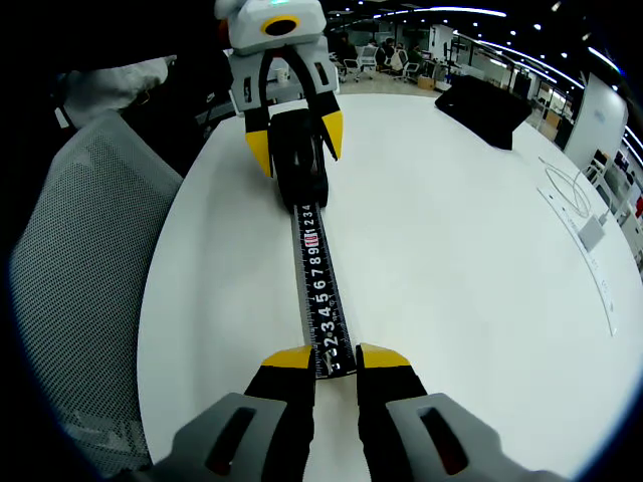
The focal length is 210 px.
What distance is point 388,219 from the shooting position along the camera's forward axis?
0.640 ft

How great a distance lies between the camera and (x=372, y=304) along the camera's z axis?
5.86 inches

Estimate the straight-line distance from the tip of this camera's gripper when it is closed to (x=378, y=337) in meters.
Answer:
0.03

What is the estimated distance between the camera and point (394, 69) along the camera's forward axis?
343.1 cm

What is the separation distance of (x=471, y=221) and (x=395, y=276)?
0.12 meters

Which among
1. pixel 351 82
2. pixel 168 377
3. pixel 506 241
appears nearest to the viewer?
pixel 168 377

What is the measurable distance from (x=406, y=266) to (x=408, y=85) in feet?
15.78

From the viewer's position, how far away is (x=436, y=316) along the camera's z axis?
138 millimetres

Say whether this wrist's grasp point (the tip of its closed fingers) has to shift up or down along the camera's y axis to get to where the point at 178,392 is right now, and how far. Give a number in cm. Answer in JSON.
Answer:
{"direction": "down", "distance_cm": 5.4}

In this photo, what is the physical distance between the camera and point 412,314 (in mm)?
141

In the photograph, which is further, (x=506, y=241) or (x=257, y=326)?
(x=506, y=241)

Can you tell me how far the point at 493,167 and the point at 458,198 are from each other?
0.15 metres

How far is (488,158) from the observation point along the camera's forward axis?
27.2cm

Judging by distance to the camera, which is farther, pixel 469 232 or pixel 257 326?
pixel 469 232

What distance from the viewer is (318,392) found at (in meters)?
0.11

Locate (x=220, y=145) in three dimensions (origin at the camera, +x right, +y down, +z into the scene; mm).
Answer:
(-209, -194, 337)

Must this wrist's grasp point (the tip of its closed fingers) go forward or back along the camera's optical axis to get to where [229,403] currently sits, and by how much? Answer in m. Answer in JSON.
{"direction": "back", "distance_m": 0.077}

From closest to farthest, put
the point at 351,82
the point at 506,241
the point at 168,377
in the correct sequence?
the point at 168,377 → the point at 506,241 → the point at 351,82

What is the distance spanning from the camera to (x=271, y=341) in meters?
0.14

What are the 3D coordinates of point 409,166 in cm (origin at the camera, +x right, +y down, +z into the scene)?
(10.2, -10.3, 24.8)

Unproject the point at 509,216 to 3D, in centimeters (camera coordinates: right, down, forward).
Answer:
(22.2, -3.7, 19.2)

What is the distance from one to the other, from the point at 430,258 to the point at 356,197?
0.10m

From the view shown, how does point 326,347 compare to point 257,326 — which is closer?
point 326,347

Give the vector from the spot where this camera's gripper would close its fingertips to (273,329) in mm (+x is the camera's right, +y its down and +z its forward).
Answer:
(-44, -2, 16)

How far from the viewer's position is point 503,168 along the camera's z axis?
0.26 metres

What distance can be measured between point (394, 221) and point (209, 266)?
178mm

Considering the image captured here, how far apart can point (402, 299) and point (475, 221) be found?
12.9 cm
